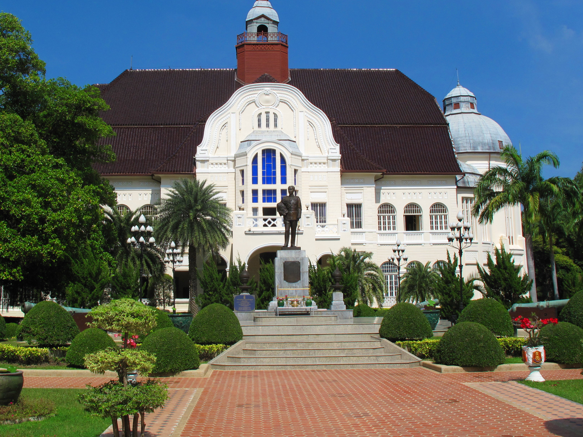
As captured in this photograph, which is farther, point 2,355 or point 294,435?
point 2,355

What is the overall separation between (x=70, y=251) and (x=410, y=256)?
76.6 feet

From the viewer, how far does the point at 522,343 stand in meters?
19.0

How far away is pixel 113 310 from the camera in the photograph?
7.98 metres

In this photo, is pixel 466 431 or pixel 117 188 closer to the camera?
pixel 466 431

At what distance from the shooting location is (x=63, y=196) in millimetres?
22051

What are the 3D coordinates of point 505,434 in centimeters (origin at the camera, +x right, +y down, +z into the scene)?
(333, 337, 981)

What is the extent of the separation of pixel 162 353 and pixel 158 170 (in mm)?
24944

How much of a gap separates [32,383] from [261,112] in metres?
26.7

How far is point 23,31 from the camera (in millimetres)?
24795

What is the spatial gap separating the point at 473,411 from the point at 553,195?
968 inches

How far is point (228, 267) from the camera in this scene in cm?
3612

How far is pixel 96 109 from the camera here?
26.2m

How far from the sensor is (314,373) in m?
17.1

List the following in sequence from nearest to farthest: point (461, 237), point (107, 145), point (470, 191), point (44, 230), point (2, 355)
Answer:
1. point (2, 355)
2. point (44, 230)
3. point (461, 237)
4. point (107, 145)
5. point (470, 191)

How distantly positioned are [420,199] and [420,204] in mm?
327

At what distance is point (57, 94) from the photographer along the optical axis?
25177 millimetres

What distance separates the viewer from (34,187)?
21.6 metres

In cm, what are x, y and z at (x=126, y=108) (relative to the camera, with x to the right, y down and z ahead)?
(-1234, -820, 4402)

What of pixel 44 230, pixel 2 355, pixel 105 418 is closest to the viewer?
pixel 105 418

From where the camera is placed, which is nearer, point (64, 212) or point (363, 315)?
point (64, 212)

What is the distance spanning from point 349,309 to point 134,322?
62.6ft

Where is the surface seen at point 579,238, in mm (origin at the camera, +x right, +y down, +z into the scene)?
(22180, 1538, 48300)
